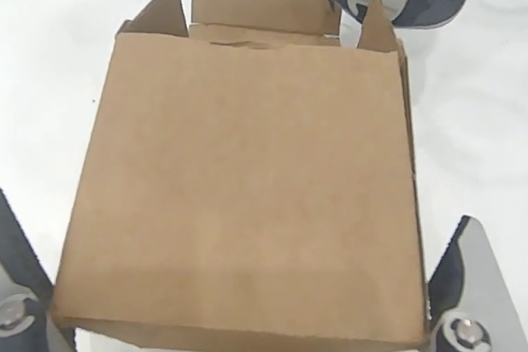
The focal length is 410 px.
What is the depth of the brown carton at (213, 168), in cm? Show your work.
Real size ≈ 8.3 cm
Edge pixels: (86, 158), (413, 184)
Size in the image = √((413 - 86)² + (184 - 158)²) = 328 px
Depth = focal length × real size / size in the image = 410 × 8.3 / 328 = 10.4 cm
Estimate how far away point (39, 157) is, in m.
0.192
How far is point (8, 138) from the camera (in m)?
0.196
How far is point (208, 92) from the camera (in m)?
0.112
